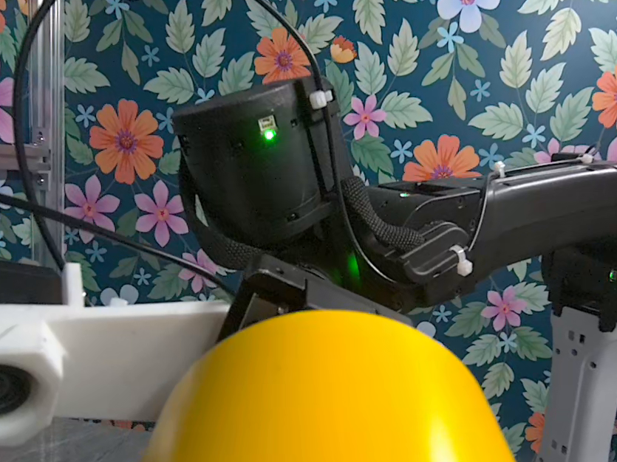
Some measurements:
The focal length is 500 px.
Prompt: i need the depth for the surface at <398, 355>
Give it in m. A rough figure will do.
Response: 0.09

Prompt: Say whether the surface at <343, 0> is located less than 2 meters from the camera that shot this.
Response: Yes

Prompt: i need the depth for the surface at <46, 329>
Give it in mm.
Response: 145

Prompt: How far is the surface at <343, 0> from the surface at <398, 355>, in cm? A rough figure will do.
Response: 76

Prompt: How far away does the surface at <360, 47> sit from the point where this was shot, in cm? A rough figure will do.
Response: 78

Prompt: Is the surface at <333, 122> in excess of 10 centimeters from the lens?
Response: Yes

